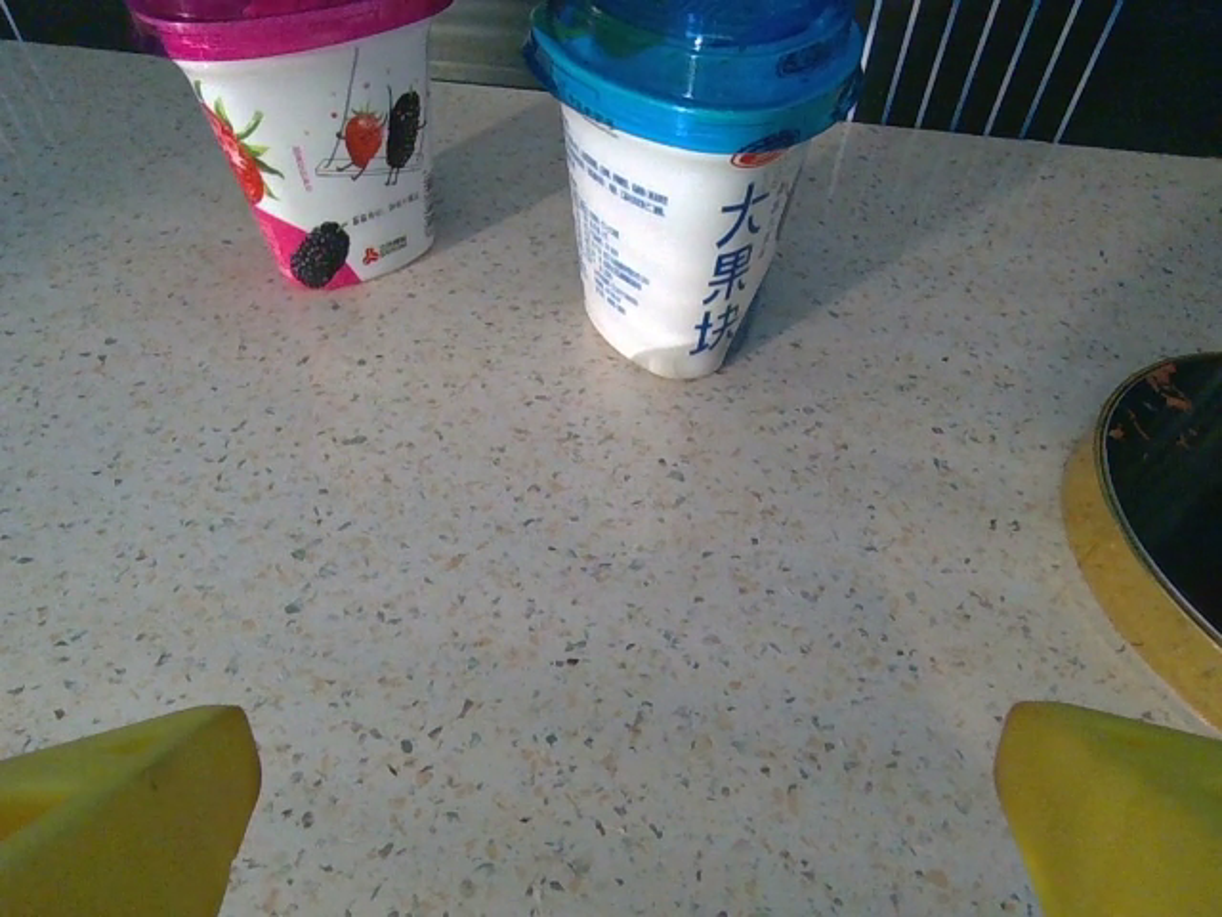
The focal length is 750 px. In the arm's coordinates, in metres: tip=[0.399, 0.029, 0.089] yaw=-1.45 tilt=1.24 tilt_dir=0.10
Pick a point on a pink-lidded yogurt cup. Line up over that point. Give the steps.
Pink-lidded yogurt cup: pixel (306, 134)
Spot straight below the gripper: (605, 912)
Gap right in the picture ≈ -0.100 m
Gap up in the picture ≈ 0.203 m
Picture right, in the arm's axes = (cos(yaw), sin(yaw)) = (cos(-1.45), sin(-1.45)) = (0.121, -0.993)
Picture up, in the arm's axes = (-sin(yaw), cos(yaw)) = (0.993, 0.121)
Move = gap right × picture right + gap up × picture up = -0.100 × (0.121, -0.993) + 0.203 × (0.993, 0.121) = (0.189, 0.124) m
Goal = tip + move = (0.399, 0.029) + (0.189, 0.124) = (0.588, 0.153) m
Length of the move = √(0.189² + 0.124²) = 0.226 m
Lined up already (within 0.02 m)? 0.226 ≥ 0.02, so no
